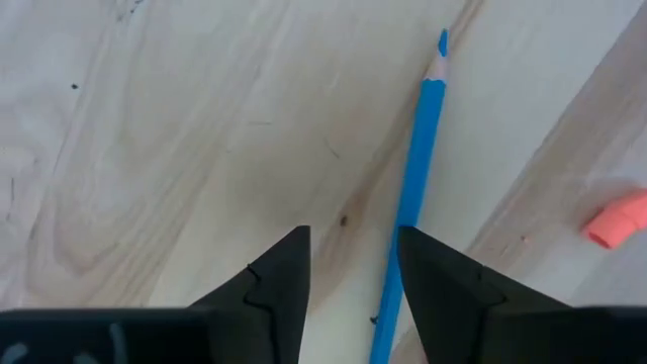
Does the pink-red eraser located at x=617, y=218 lie left or right of the jaws? Answer: right
Hey, is the blue pencil located at x=414, y=192 within 5 centimeters of your fingertips right now? Answer: Yes
